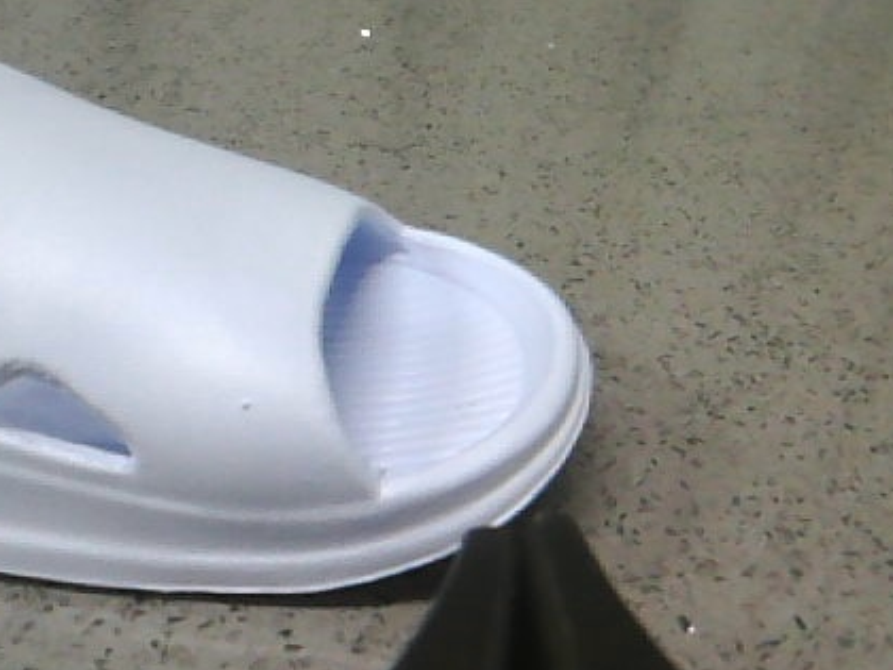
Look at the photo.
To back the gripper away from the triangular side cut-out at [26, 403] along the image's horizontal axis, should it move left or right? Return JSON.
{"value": "right"}
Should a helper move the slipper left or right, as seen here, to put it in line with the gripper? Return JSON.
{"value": "right"}
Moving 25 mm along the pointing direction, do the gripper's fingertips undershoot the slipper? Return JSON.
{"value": true}
